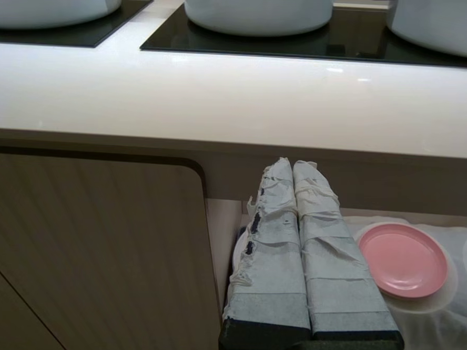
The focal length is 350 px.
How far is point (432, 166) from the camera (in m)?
0.422
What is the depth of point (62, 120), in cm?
44.4
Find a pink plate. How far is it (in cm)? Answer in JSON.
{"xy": [404, 255], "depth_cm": 81.6}
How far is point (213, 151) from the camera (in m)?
0.435
